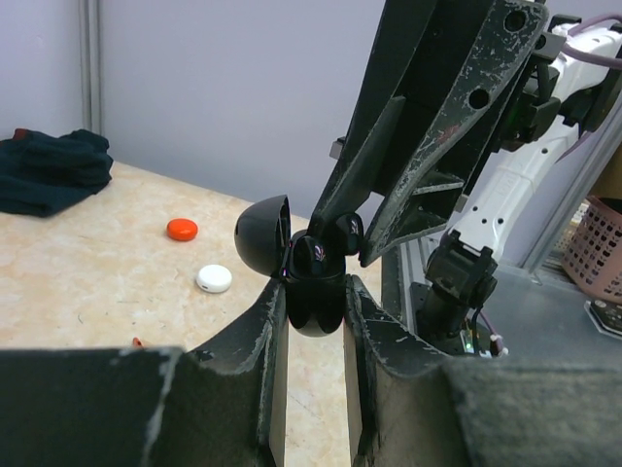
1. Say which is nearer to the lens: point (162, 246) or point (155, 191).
point (162, 246)
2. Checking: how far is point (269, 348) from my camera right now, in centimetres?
8.2
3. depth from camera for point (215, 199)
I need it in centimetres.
76.8
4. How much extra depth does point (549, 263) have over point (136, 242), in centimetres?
30.5
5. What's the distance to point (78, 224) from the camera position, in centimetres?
58.5
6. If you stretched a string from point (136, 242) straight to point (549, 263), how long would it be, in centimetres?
88.4
